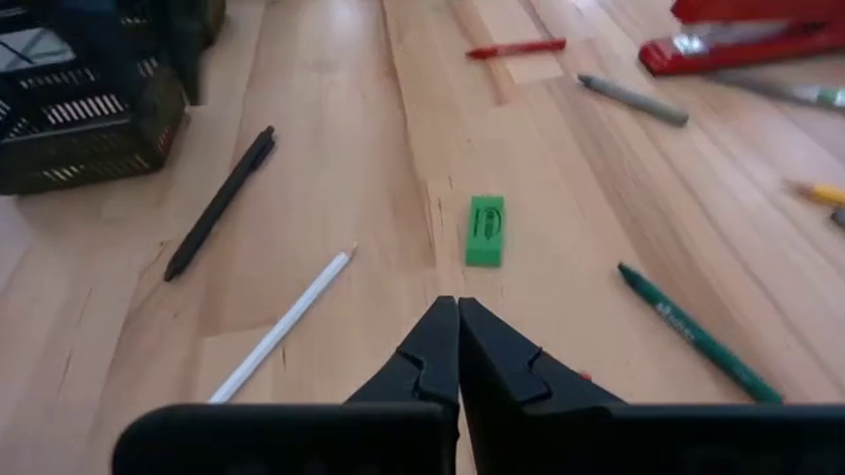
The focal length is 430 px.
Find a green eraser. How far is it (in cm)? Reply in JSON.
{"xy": [485, 230], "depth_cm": 25.1}
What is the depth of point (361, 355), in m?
0.218
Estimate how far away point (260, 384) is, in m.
0.215
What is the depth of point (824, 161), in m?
0.262
